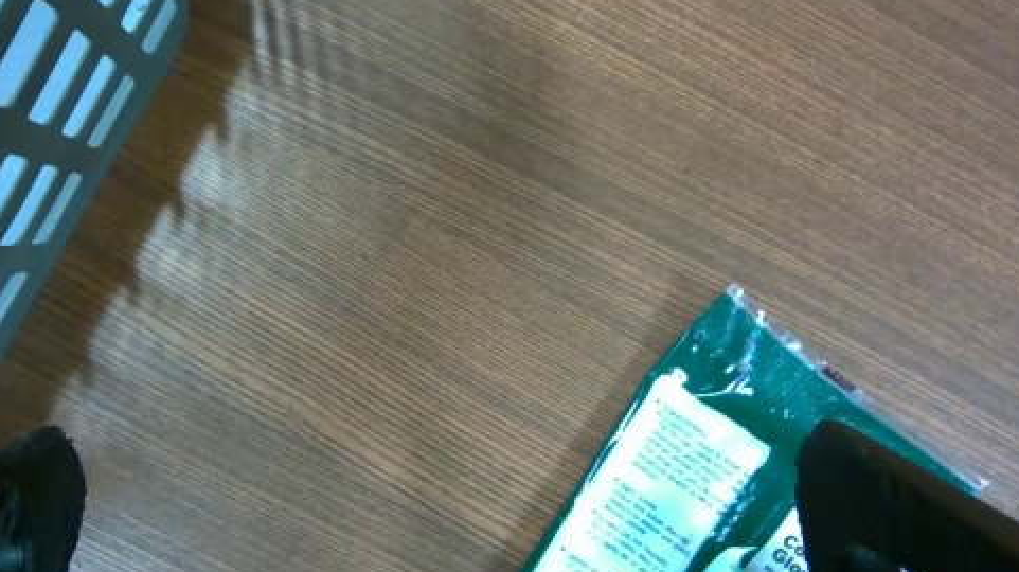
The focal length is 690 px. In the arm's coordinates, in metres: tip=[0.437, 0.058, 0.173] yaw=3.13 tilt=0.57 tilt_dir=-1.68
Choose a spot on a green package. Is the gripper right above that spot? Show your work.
Green package: at (676, 528)
Where the gripper would land: (407, 357)
Offset right in the image ≈ 0.106 m
Offset up in the image ≈ -0.065 m
Image right, in the arm's axes = (cos(yaw), sin(yaw)) = (cos(3.13), sin(3.13)) = (-1.000, 0.012)
Image up, in the arm's axes = (-sin(yaw), cos(yaw)) = (-0.012, -1.000)
Move = offset right * image right + offset up * image up = 0.106 * (-1.000, 0.012) + (-0.065) * (-0.012, -1.000) = (-0.105, 0.066) m
New position = tip + move = (0.437, 0.058) + (-0.105, 0.066) = (0.332, 0.124) m
Length of the move = sqrt((-0.105)^2 + 0.066^2) = 0.124 m
Lined up (within 0.02 m)? 0.124 >= 0.02, so no
